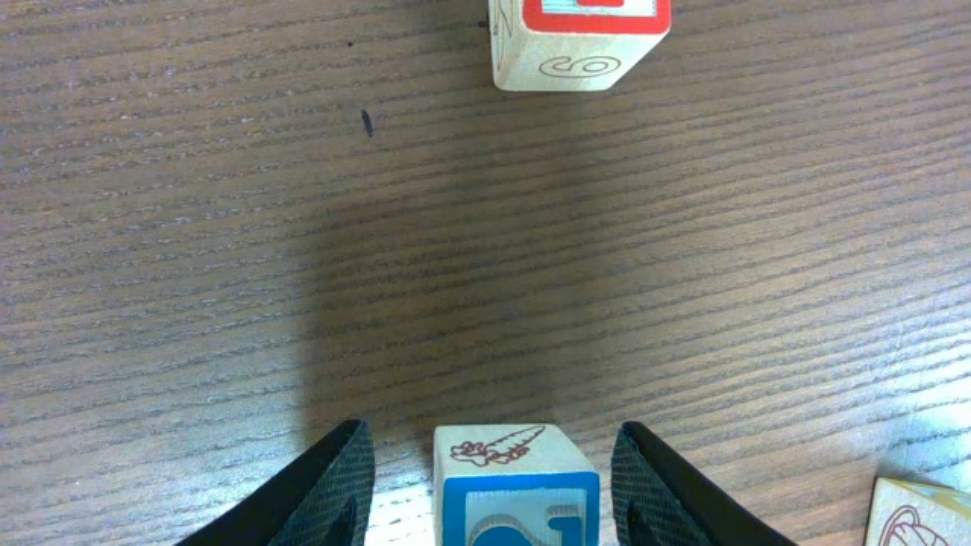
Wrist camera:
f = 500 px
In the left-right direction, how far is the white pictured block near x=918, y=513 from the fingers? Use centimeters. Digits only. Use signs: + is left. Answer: -10.9
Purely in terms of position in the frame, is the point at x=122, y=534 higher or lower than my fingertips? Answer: lower
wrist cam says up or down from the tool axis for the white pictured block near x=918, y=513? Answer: down
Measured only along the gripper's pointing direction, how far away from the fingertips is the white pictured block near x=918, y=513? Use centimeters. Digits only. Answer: 1.3
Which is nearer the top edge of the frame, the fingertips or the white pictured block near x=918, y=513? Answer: the fingertips
